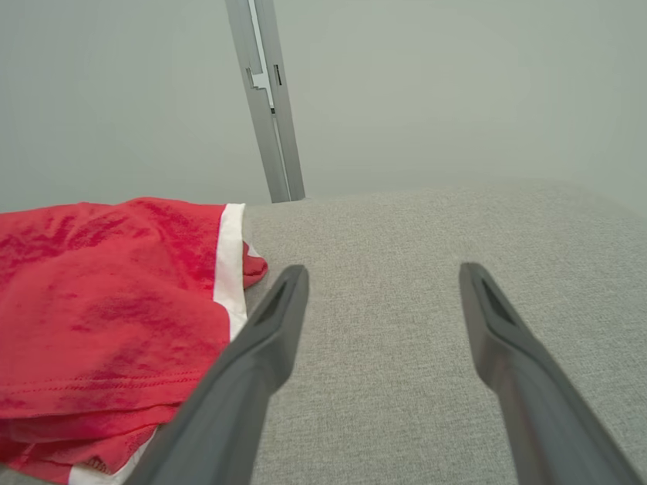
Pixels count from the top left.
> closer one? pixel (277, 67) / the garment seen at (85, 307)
garment seen at (85, 307)
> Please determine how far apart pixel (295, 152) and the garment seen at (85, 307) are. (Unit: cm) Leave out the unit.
54
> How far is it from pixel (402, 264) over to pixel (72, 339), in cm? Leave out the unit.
23
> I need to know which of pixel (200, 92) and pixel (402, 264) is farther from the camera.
pixel (200, 92)
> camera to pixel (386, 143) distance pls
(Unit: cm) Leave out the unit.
70
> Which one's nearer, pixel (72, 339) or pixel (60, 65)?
pixel (72, 339)
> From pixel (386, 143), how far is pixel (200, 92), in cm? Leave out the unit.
33
